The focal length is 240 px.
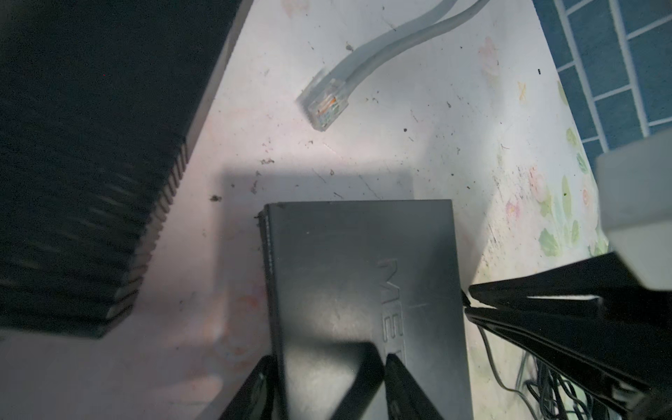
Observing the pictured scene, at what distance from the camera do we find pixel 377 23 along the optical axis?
144mm

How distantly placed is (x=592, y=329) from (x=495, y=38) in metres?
0.24

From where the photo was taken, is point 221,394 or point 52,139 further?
point 221,394

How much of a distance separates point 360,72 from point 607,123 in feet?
1.60

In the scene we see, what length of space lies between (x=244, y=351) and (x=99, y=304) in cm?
5.3

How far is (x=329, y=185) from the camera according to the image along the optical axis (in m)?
0.12

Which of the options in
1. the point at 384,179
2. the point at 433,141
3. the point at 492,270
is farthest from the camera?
the point at 492,270

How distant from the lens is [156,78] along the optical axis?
63mm

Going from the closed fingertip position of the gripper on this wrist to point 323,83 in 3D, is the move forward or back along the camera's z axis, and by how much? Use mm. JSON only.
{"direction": "forward", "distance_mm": 27}

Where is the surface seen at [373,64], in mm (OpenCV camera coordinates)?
(27, -88, 134)

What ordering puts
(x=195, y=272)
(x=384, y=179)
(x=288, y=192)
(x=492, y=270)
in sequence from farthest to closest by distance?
(x=492, y=270) → (x=384, y=179) → (x=288, y=192) → (x=195, y=272)

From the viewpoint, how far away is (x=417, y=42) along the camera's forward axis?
0.516ft

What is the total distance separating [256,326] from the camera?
0.316ft

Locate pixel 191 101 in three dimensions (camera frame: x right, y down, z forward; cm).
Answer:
(-3.9, -3.4, 6.8)

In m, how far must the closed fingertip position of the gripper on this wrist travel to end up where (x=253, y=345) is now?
0.03

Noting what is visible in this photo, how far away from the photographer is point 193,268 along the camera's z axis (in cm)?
8.6

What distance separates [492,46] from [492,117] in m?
0.07

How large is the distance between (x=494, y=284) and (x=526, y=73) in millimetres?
248

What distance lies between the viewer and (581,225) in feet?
1.04

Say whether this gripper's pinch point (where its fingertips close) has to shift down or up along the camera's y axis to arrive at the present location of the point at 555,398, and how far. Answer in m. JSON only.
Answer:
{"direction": "down", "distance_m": 0.101}

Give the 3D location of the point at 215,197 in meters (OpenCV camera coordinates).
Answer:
(-0.043, -0.011, 0.092)

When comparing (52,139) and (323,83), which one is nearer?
(52,139)

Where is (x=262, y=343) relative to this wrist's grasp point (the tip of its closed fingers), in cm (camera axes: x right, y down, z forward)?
(-2.6, -0.7, 0.3)

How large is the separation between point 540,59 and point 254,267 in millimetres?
393

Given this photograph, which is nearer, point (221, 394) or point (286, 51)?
point (221, 394)

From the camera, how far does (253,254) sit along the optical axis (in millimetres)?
98

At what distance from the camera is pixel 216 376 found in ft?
0.29
